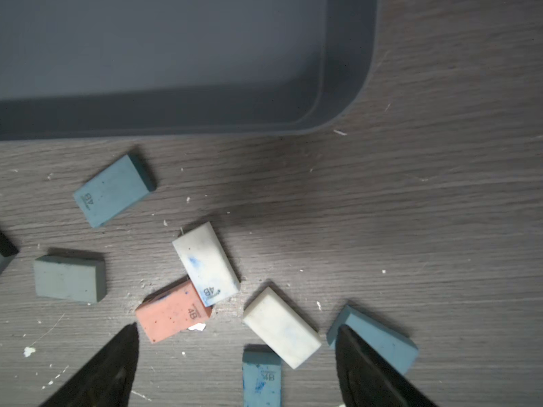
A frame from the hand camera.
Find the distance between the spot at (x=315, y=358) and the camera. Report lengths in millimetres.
154 mm

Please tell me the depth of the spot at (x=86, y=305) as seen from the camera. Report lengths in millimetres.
148 mm

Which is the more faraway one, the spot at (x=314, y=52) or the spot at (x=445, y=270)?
The spot at (x=445, y=270)

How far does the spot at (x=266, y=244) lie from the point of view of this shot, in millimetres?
143 mm

